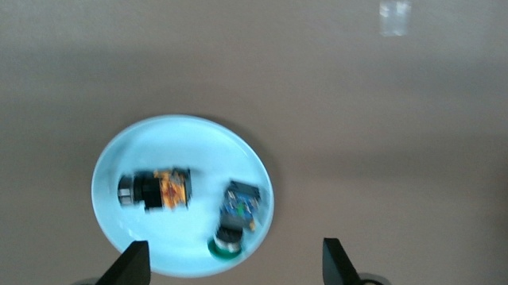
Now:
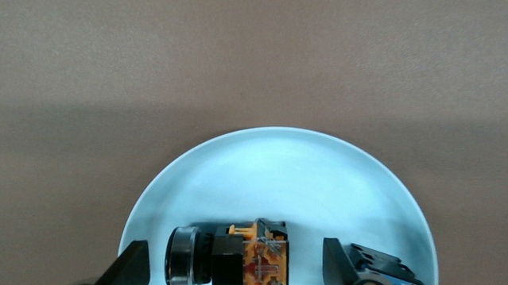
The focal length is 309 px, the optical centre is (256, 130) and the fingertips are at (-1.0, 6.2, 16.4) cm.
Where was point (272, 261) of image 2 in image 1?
[177, 191]
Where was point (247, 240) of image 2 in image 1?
[163, 180]
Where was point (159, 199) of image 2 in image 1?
[113, 157]
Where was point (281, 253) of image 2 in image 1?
[181, 187]
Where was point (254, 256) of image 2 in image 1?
[168, 188]
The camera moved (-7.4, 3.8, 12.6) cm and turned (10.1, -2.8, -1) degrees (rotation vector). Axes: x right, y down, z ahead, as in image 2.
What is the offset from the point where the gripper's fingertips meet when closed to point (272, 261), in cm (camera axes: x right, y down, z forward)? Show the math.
In image 1: (177, 191)
Lens distortion: small
With the camera's turn undone = (177, 191) rotated by (-10.1, 2.8, 1) degrees = (188, 248)
Parallax in x = 188 - 272 = -84 px
Pixels from centre = 188 - 256 = -68 px
Depth = (focal length * move right - pixels from centre * move ahead) / parallax = (309 * (-7.4) - (-68) * 12.6) / (-84) = (-2286.6 - (-856.8)) / (-84) = -1429.8 / (-84) = 17.0 cm
Right of the camera = (x - centre x) * depth / focal length = (272 - 256) * 17.0 / 309 = 0.9 cm
Down from the camera = (y - centre y) * depth / focal length = (261 - 130) * 17.0 / 309 = 7.2 cm
Offset = (right, down, depth) - fingertips = (0.9, 7.2, 17.0) - (-1.0, 6.2, 16.4) = (1.9, 1.0, 0.6) cm
Between the fingers? maybe
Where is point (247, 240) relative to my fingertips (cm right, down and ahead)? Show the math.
In image 1: (163, 180)
Lens distortion: small
With the camera's turn undone = (163, 180) rotated by (-10.1, 2.8, 1) degrees = (174, 235)
Parallax in x = 174 - 247 = -73 px
Pixels from centre = 174 - 256 = -82 px
Depth = (focal length * move right - pixels from centre * move ahead) / parallax = (309 * (-7.4) - (-82) * 12.6) / (-73) = (-2286.6 - (-1033.2)) / (-73) = -1253.4 / (-73) = 17.2 cm
Right of the camera = (x - centre x) * depth / focal length = (247 - 256) * 17.2 / 309 = -0.5 cm
Down from the camera = (y - centre y) * depth / focal length = (240 - 130) * 17.2 / 309 = 6.1 cm
Offset = (right, down, depth) - fingertips = (-0.5, 6.1, 17.2) - (-1.0, 6.2, 16.4) = (0.5, -0.1, 0.8) cm
Between the fingers? maybe
